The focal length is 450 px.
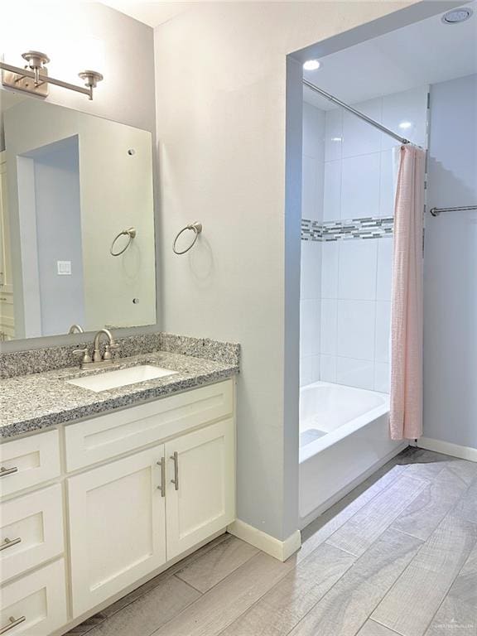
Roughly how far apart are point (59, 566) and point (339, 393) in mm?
2488

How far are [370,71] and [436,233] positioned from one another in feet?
3.71

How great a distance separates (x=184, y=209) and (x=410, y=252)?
153 centimetres

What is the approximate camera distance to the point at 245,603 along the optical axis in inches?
67.7

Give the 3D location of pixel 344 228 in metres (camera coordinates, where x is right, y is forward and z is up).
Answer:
(0.83, 3.49, 0.70)

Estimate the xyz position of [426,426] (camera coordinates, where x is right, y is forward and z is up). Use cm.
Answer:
(134, 320, -78)

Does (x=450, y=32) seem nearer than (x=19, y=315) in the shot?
No

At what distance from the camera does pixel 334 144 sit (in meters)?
3.46

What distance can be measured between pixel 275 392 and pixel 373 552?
2.84ft

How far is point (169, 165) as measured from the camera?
2.31 meters

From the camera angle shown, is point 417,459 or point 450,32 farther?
point 417,459

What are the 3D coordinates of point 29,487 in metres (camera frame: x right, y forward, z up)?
(-0.65, 1.39, -0.52)

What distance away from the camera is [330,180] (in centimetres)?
352

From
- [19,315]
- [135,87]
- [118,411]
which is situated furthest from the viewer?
[135,87]

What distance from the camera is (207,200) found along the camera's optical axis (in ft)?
6.99

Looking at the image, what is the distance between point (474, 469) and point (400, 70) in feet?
8.38

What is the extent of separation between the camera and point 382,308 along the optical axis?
3355mm

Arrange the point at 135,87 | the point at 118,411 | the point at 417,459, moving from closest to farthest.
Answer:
the point at 118,411, the point at 135,87, the point at 417,459

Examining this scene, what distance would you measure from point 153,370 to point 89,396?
0.55 metres

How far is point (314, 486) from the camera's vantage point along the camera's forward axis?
7.42 ft

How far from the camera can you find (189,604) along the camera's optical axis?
1.71 m

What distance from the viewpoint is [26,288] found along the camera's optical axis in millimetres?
1940

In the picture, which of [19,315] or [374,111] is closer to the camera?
[19,315]
